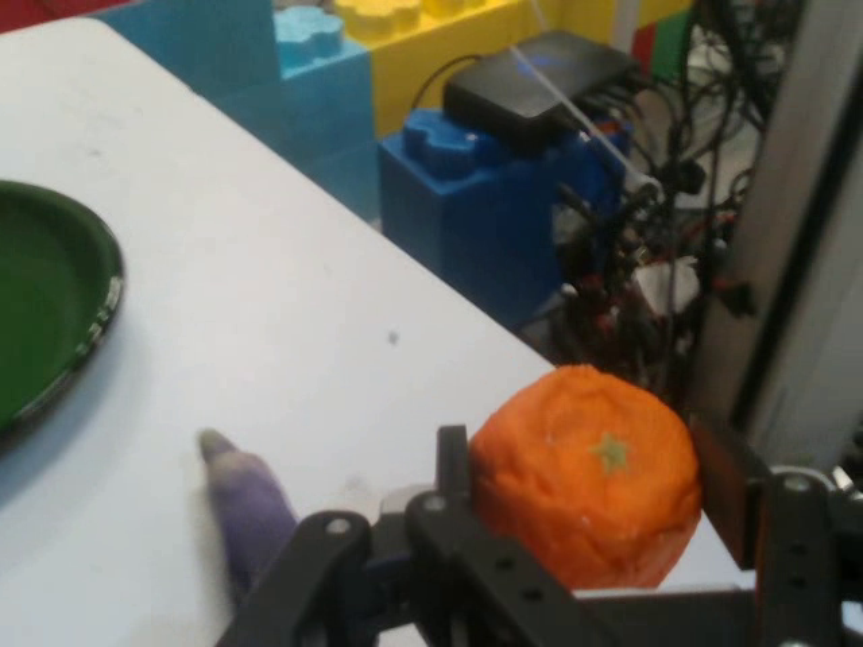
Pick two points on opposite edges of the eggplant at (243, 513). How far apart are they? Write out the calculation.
Real size: about 2.5 cm
Edge pixels: (214, 520), (289, 503)
Size in the image = sqrt((289 - 214)^2 + (520 - 503)^2) = 77 px
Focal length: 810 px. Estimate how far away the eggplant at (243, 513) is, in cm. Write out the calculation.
Distance = focal length * real size / size in the image = 810 * 2.5 / 77 = 26.3 cm
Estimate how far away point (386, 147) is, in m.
1.028
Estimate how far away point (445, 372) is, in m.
0.373
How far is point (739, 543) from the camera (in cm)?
15.0
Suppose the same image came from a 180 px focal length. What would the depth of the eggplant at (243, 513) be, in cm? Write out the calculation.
Distance = focal length * real size / size in the image = 180 * 2.5 / 77 = 5.8 cm
